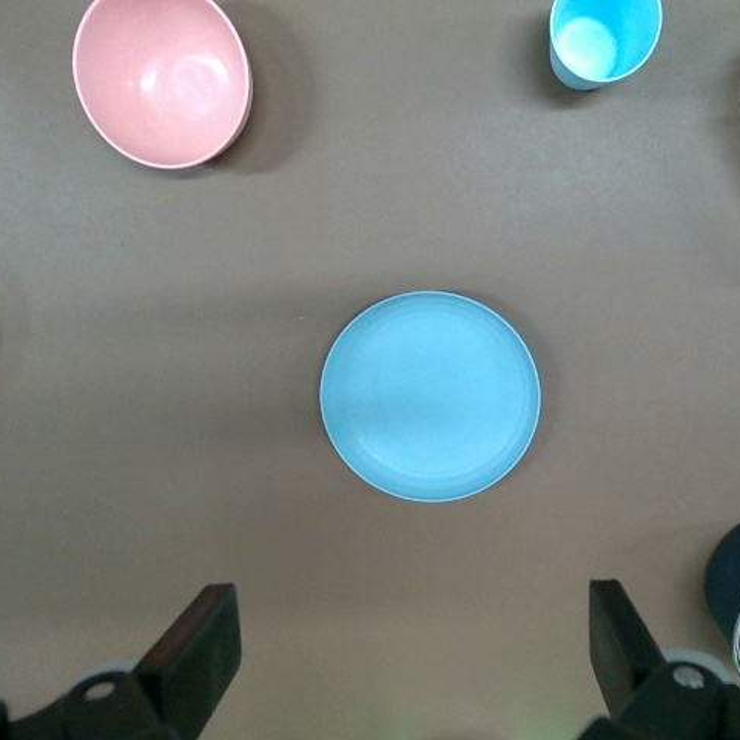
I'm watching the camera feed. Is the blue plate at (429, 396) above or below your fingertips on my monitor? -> above
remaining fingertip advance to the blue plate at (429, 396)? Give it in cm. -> 40.5 cm
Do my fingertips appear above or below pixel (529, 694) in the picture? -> above
